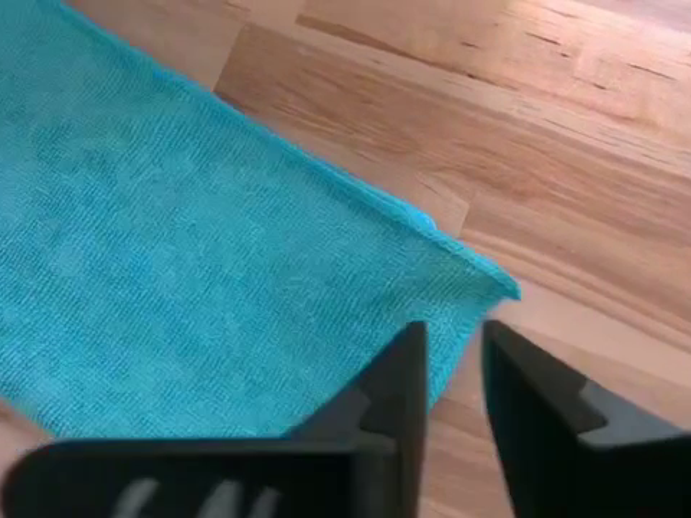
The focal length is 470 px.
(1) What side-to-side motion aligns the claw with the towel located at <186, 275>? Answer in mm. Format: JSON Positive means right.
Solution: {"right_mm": -102}
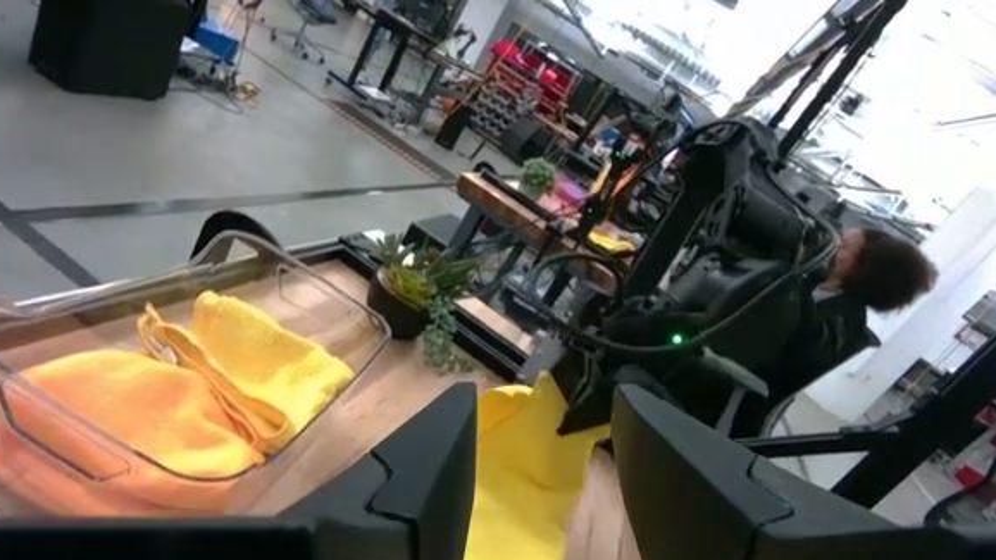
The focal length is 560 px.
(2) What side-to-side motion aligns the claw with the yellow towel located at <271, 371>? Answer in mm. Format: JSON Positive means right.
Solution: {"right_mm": -201}
